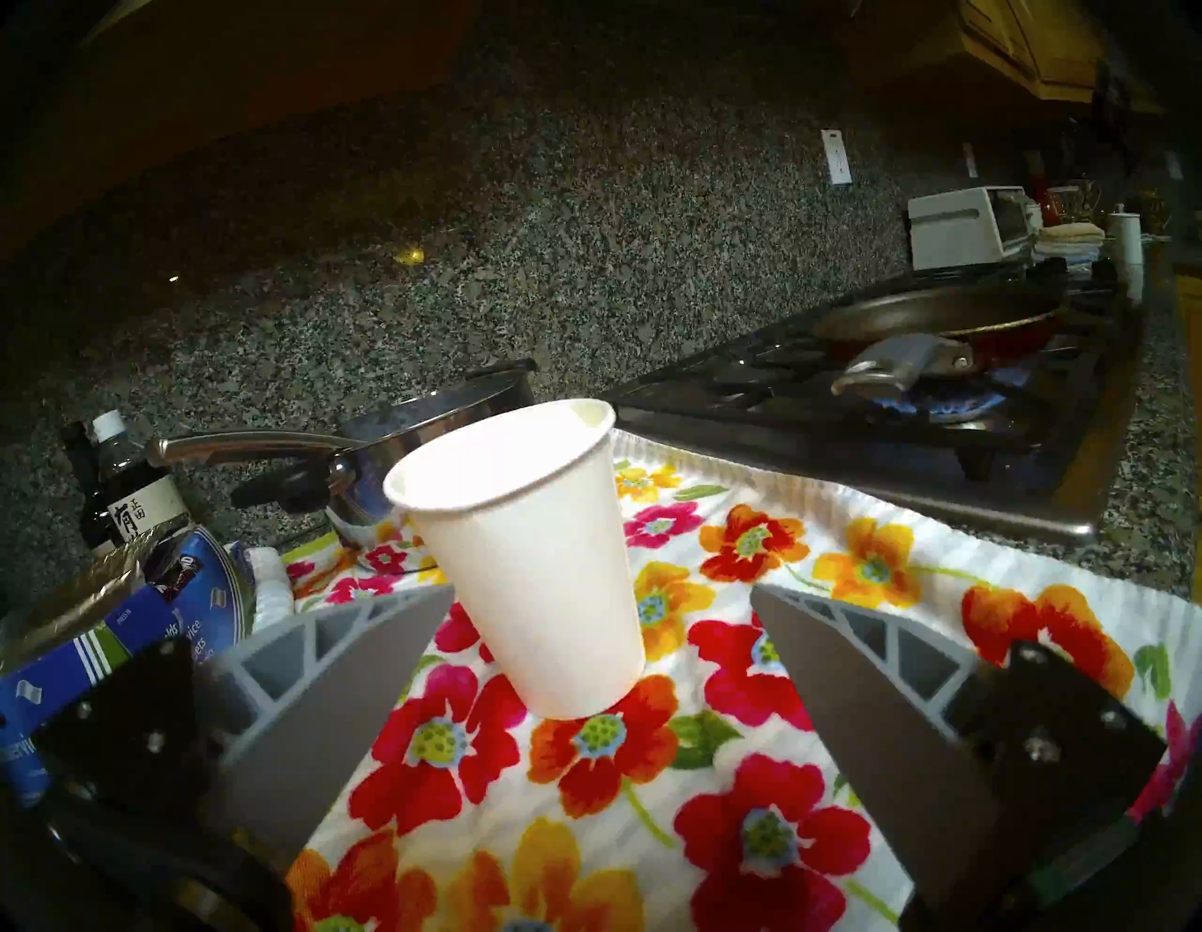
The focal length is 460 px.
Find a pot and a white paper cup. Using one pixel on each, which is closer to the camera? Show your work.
Pot: pixel (340, 470), depth ≈ 28.2 cm
White paper cup: pixel (511, 496), depth ≈ 12.3 cm
Compare the depths: 12.3 < 28.2
Closer to the camera: white paper cup
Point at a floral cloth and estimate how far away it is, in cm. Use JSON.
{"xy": [690, 807], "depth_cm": 12.6}
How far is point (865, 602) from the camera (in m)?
0.182
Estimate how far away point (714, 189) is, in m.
0.700
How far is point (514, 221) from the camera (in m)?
0.563
